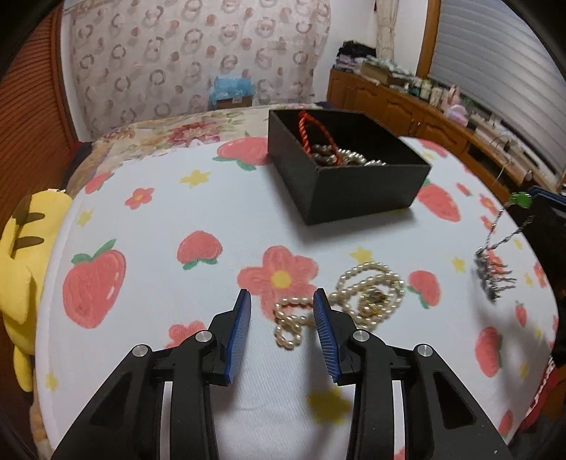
[request] Work out how far the black box seen at <348, 176> is from the spot at pixel <252, 424>.
[reply] It comes to 17.0 cm.
[request] Which one's nearer, the black box seen at <348, 176> or the spot at pixel <260, 149>?
[reply] It looks like the black box seen at <348, 176> is nearer.
[request] Along the viewing direction, how far away is the spot at pixel <303, 226>?
[reply] Roughly 17.8 cm from the viewpoint.
[request] Can you tell how far the spot at pixel <252, 424> is from the camera?
[reply] Approximately 8.7 cm.
[request] Which one is closer up, the spot at pixel <449, 197> or the spot at pixel <273, 331>?
[reply] The spot at pixel <273, 331>, I think.
[request] Answer this for the image: the spot at pixel <208, 289> closer to the camera than the spot at pixel <218, 153>?
[reply] yes
[request] Length of the straight line joining the spot at pixel <273, 331> and the spot at pixel <208, 289>?
[reply] Looks like 5.1 cm.
